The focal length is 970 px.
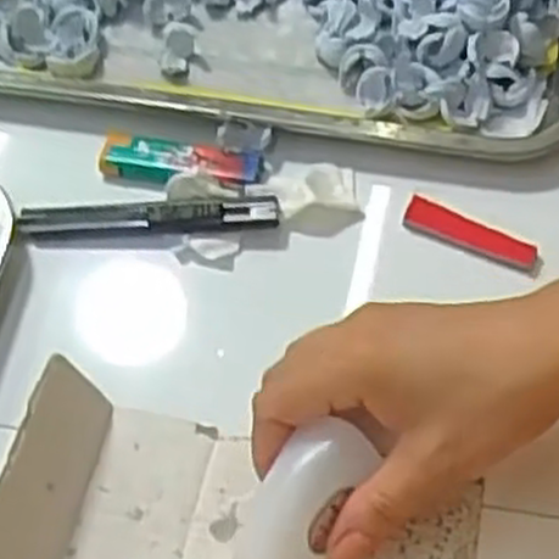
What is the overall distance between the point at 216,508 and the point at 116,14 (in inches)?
11.63

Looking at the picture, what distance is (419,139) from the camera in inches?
18.49

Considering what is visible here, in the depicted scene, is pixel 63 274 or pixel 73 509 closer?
pixel 73 509

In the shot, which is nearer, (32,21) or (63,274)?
(63,274)

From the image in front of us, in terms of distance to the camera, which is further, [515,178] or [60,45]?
[60,45]

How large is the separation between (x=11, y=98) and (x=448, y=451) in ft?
1.016

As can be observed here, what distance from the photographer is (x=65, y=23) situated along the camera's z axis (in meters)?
0.537

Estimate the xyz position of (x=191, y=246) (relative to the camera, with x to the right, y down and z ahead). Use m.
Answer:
(-0.041, -0.015, 0.458)

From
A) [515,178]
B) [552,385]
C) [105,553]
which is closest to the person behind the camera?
[552,385]

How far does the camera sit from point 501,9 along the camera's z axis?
1.589ft

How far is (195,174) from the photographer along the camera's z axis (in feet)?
1.546

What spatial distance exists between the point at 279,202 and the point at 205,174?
0.129 ft

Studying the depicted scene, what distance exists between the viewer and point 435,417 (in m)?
0.332

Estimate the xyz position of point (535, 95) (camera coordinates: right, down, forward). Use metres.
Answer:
(0.130, -0.094, 0.489)

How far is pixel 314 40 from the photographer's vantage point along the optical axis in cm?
52.7

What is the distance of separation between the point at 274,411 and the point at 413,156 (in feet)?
0.566

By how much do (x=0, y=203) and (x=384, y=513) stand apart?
0.772 feet

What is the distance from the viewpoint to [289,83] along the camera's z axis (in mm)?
516

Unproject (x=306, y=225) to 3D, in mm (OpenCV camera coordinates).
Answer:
(13, -25, 459)

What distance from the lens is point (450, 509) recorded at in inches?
14.92

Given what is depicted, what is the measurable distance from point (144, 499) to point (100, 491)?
0.058ft

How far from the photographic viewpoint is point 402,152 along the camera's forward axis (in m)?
0.474

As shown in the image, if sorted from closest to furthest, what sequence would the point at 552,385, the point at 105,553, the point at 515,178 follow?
the point at 552,385, the point at 105,553, the point at 515,178
